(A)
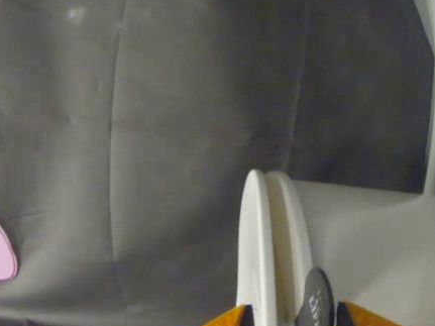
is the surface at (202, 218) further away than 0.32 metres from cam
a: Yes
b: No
a: Yes
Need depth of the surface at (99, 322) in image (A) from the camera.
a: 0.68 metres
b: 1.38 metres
a: 0.68 metres
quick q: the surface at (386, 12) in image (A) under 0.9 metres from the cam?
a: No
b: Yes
b: Yes
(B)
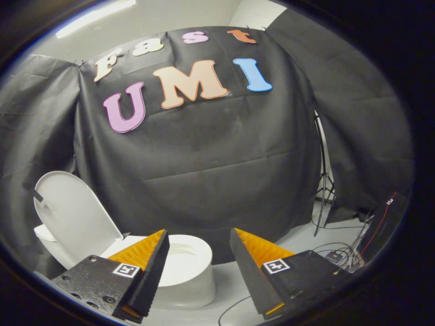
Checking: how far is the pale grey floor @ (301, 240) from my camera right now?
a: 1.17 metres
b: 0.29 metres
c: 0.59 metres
c: 0.59 metres
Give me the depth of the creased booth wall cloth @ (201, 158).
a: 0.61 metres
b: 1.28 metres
a: 0.61 metres
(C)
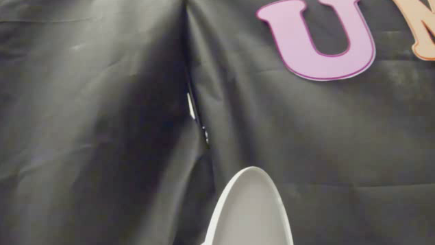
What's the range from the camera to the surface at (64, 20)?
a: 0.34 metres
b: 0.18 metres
a: 0.34 metres
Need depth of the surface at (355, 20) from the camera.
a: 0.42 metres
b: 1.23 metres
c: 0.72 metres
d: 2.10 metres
a: 0.42 metres
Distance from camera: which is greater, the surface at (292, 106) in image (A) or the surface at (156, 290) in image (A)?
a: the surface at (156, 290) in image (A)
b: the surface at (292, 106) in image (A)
a: the surface at (156, 290) in image (A)
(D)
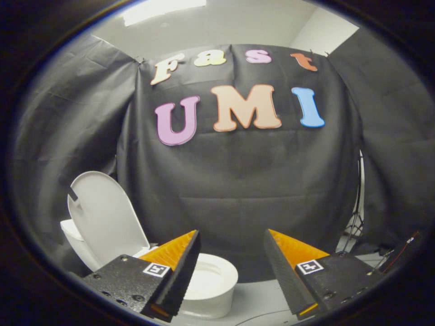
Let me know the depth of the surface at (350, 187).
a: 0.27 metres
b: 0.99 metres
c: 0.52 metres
c: 0.52 metres
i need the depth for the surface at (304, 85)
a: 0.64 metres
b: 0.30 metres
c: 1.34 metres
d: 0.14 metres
a: 0.64 metres
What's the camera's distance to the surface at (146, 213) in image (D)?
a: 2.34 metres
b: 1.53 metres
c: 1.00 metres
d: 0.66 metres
d: 0.66 metres
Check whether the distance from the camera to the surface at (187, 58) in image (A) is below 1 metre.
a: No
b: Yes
b: Yes
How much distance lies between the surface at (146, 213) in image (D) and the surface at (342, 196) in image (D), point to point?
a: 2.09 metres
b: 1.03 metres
b: 1.03 metres
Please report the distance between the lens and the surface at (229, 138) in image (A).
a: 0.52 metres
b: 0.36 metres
a: 0.52 metres
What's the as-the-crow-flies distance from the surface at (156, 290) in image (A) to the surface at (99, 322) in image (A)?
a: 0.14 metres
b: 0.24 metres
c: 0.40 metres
b: 0.24 metres
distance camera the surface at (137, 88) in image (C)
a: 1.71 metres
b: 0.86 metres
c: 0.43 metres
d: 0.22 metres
c: 0.43 metres
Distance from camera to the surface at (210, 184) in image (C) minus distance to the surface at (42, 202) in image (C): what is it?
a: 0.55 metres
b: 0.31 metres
b: 0.31 metres
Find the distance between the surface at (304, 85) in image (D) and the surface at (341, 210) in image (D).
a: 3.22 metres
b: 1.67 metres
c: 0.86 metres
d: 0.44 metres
c: 0.86 metres
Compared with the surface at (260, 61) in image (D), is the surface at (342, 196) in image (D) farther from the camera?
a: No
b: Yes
a: No
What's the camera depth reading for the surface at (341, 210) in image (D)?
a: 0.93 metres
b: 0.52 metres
b: 0.52 metres
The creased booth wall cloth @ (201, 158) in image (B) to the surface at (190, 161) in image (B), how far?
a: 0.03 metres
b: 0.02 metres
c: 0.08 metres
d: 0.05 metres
d: 0.05 metres
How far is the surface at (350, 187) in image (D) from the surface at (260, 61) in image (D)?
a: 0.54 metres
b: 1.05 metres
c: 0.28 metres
b: 1.05 metres
